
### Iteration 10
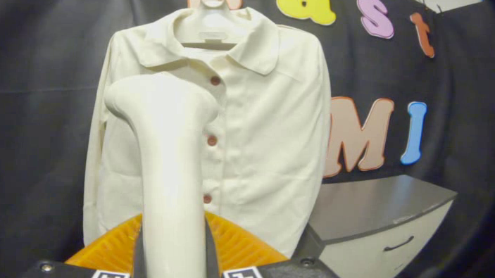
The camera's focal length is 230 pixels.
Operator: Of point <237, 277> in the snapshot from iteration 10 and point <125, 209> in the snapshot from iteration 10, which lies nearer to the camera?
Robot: point <237, 277> in the snapshot from iteration 10

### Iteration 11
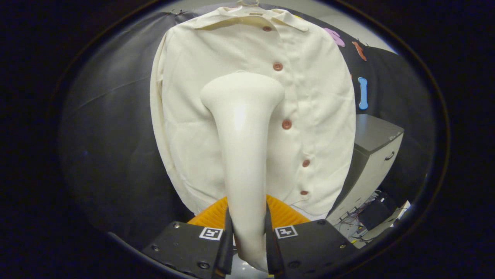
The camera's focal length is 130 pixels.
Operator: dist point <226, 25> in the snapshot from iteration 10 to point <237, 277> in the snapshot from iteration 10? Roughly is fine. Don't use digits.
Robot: thirty-nine centimetres
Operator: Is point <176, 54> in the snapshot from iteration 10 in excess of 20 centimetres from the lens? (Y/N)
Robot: Y

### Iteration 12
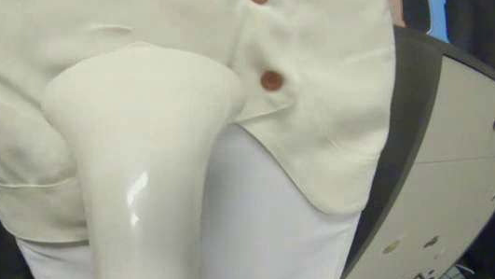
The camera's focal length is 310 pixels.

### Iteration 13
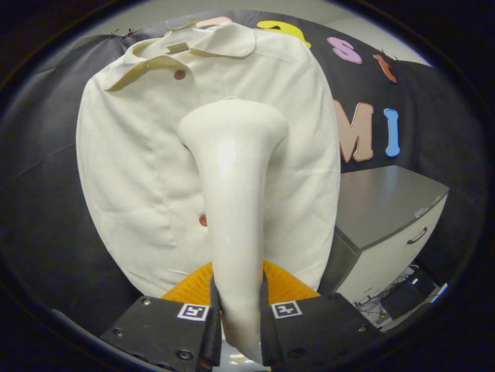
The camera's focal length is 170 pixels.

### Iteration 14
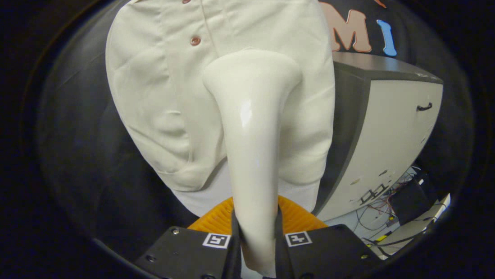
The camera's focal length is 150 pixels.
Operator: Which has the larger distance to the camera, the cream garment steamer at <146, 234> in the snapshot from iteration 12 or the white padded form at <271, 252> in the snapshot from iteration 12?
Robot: the white padded form
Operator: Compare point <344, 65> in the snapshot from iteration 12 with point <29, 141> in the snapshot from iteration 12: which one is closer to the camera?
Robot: point <29, 141> in the snapshot from iteration 12
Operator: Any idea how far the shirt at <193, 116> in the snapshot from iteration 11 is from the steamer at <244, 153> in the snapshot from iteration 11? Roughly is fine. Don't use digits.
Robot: eleven centimetres
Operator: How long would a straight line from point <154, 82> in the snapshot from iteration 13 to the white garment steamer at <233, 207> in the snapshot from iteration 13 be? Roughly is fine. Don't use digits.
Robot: twenty centimetres
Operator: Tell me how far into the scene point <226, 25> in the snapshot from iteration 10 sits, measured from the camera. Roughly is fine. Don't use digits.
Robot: thirty-five centimetres
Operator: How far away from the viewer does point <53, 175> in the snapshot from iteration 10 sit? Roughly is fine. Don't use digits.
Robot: thirty-six centimetres
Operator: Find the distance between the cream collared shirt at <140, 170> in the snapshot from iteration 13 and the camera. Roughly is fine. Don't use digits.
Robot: seventeen centimetres
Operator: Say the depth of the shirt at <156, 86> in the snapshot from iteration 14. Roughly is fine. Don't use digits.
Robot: seventeen centimetres
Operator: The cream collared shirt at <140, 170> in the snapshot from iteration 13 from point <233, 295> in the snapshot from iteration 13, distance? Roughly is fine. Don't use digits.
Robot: eighteen centimetres
